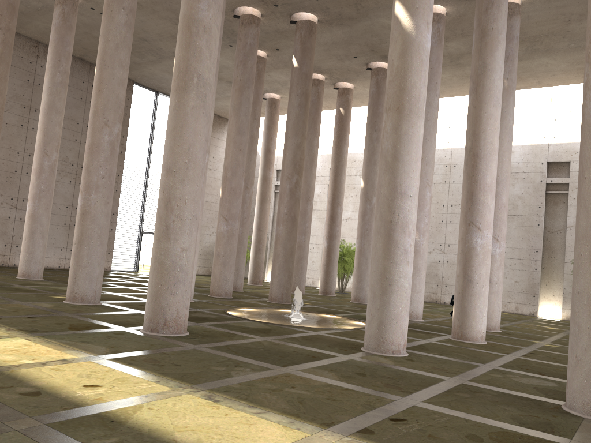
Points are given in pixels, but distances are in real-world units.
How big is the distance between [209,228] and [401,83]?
24933 millimetres

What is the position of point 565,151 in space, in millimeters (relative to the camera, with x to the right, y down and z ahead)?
(12682, -3262, 24005)

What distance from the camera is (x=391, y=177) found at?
9649 millimetres

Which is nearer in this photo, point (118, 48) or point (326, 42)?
point (118, 48)

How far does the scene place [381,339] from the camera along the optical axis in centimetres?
940

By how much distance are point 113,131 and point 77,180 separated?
47.0 feet

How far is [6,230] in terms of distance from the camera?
75.2ft

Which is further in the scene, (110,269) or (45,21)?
(110,269)

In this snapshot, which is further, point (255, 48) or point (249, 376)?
point (255, 48)

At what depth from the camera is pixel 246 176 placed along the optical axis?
22015 mm

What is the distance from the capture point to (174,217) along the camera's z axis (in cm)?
931

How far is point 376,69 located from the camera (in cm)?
2248

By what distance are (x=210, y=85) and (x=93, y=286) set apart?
6.02m

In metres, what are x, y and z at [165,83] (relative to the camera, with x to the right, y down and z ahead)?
(-7.11, -7.59, 28.09)

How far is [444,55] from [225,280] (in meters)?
12.7

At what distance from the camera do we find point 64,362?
650cm

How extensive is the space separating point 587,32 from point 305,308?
1181cm

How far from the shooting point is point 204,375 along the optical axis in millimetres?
6543

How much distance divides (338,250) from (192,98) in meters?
16.4

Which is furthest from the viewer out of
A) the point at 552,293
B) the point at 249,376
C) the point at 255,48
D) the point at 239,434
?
the point at 552,293

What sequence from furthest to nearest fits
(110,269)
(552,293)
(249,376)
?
(110,269) → (552,293) → (249,376)

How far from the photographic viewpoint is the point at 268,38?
69.2 feet

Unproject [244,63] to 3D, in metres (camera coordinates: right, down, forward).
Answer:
(-1.82, -5.70, 18.49)
